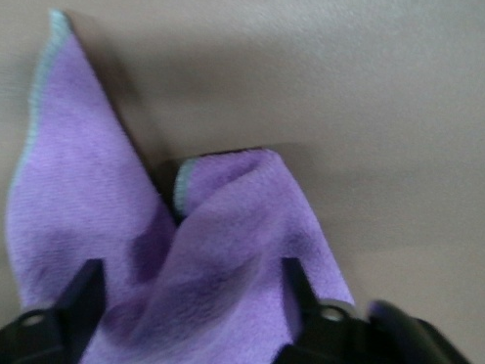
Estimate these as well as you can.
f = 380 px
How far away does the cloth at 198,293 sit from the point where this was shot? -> 5.5 inches
